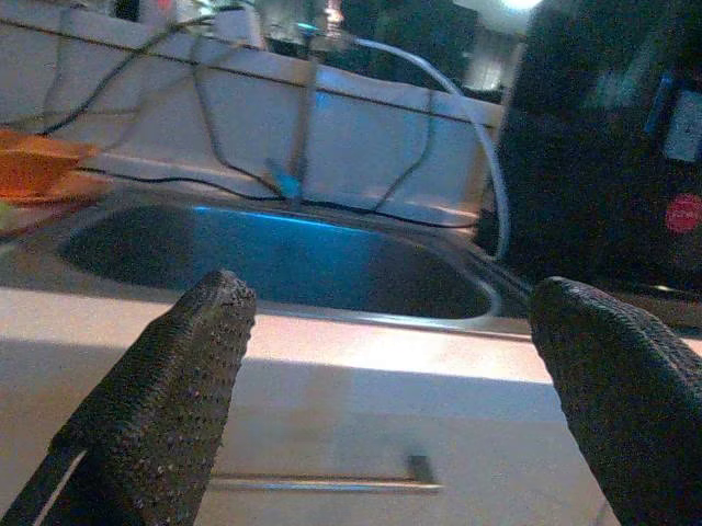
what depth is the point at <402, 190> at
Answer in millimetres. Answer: 789
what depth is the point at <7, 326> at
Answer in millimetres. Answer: 256
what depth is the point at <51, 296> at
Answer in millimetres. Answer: 298
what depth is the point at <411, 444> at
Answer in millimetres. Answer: 327
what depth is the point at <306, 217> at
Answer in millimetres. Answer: 697
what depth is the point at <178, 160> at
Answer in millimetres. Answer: 706
